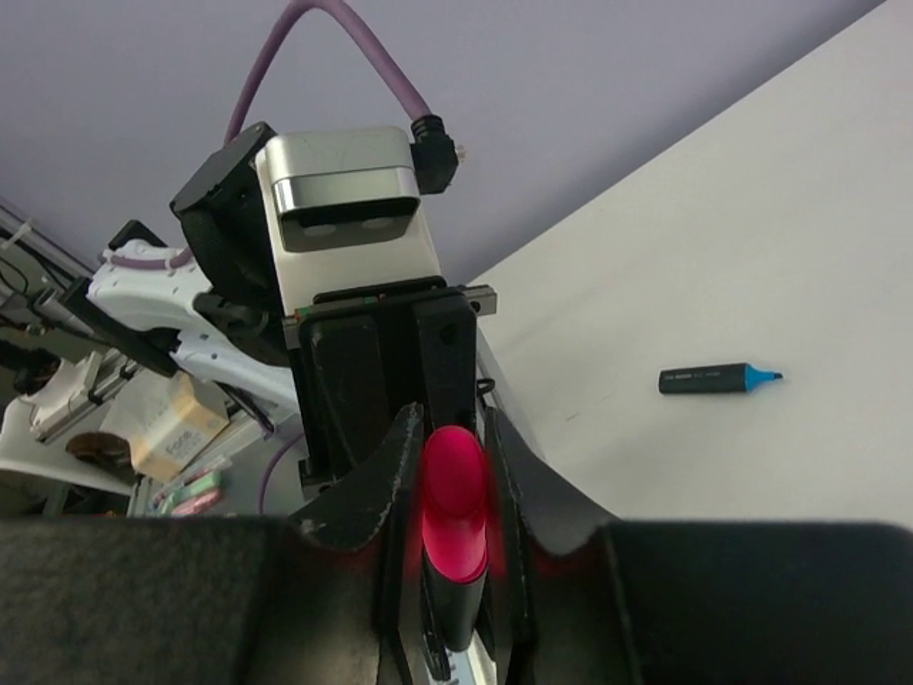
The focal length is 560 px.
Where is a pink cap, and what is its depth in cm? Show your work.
Position in the image: (454, 510)
Edge pixels: (452, 425), (455, 581)
Size in the image = √((455 − 452)² + (581 − 425)²) = 156 px
Actual size ≈ 3.6 cm
Depth = focal length × actual size / size in the image = 560 × 3.6 / 156 = 12.9 cm
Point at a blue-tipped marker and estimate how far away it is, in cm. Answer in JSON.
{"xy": [728, 377], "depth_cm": 47.0}
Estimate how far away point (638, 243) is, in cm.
63.9
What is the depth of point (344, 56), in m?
0.58
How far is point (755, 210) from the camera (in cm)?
57.9
